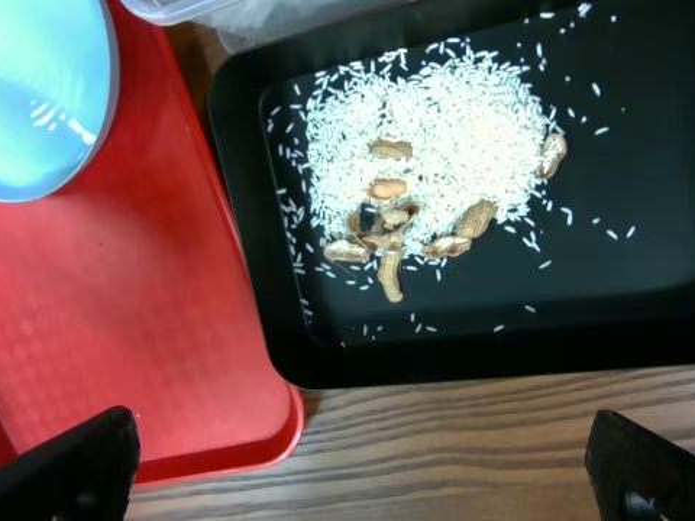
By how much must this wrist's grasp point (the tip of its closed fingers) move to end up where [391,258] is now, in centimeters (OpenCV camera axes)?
(2.4, -3.6, 18.2)

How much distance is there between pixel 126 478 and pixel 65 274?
305 mm

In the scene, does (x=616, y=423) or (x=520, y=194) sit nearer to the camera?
(x=616, y=423)

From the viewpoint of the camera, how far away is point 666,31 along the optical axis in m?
0.217

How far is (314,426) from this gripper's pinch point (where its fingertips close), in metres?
0.243

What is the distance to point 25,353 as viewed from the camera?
379mm

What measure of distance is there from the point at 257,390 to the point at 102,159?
18.7cm

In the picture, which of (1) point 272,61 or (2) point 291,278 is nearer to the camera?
(1) point 272,61

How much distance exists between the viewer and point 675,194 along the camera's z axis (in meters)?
0.232

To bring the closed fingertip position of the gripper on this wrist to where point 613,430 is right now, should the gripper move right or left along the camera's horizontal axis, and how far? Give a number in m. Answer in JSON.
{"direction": "right", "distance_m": 0.046}

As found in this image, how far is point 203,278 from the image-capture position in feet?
1.047

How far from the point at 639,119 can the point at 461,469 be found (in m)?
0.231

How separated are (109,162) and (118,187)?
17 millimetres

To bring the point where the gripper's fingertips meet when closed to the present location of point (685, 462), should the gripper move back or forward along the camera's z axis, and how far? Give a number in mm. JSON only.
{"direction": "back", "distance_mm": 27}

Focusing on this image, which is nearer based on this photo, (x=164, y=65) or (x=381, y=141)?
(x=381, y=141)

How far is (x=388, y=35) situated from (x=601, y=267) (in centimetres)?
16.7

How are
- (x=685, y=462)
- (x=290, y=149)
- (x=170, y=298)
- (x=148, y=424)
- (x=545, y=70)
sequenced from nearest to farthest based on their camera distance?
(x=685, y=462) < (x=545, y=70) < (x=290, y=149) < (x=170, y=298) < (x=148, y=424)

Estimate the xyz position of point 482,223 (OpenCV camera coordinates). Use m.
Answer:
(0.075, -0.020, 0.257)

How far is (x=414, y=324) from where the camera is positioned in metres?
0.286

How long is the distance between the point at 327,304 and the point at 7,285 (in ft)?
0.845

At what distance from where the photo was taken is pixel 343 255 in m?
0.284

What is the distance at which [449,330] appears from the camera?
281mm

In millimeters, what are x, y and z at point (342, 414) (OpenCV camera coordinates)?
(-3, 103, 316)

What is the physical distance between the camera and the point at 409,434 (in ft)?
1.003

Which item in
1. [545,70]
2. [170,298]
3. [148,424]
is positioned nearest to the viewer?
[545,70]

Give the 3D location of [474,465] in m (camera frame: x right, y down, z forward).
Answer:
(0.082, 0.132, 0.299)

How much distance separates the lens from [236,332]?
1.057ft
